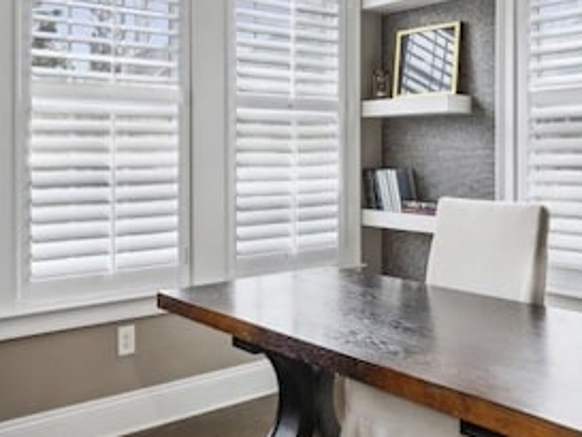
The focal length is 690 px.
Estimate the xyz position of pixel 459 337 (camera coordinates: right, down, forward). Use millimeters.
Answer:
(430, 304, 1891)

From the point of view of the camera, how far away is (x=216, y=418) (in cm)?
323

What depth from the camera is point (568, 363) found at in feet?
5.55

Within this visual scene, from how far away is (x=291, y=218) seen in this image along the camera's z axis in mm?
3572

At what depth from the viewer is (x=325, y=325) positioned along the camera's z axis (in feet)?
6.63

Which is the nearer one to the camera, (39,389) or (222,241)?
(39,389)

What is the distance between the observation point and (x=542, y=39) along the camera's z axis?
323 centimetres

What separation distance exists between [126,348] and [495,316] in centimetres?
161

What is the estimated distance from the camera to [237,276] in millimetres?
3373

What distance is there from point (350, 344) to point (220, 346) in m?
1.64

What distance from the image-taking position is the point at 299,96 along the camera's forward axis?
3559 millimetres

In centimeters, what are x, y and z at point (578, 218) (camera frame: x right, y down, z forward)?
(123, -1, 315)

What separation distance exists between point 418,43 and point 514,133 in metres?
0.75

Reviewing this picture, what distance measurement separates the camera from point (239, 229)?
336 centimetres

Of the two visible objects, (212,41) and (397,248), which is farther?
(397,248)

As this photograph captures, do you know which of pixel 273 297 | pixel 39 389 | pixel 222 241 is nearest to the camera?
pixel 273 297

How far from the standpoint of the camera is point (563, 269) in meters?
3.21

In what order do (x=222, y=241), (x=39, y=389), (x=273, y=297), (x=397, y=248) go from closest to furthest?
1. (x=273, y=297)
2. (x=39, y=389)
3. (x=222, y=241)
4. (x=397, y=248)

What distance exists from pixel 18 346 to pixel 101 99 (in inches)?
41.5

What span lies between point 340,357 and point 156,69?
1738 millimetres

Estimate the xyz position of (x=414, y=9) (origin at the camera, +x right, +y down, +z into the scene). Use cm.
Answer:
(67, -115, 378)

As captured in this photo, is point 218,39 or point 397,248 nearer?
point 218,39

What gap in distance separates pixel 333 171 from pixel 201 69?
3.31 ft
